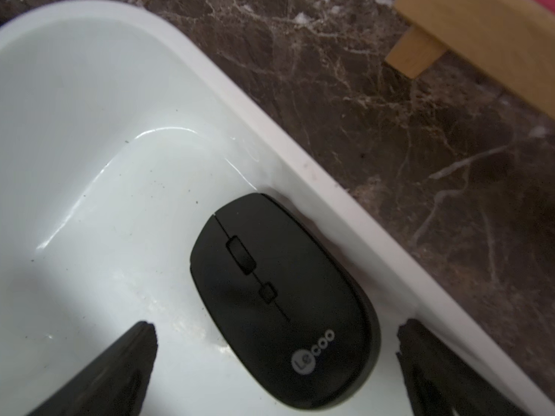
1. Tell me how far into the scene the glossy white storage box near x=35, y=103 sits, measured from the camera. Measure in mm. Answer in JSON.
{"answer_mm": 95}
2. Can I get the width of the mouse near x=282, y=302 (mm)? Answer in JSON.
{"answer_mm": 55}
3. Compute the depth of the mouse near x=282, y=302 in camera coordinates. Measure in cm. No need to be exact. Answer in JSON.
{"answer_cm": 10}
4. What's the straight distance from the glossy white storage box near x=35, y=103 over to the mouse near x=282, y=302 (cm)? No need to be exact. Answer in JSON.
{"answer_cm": 12}
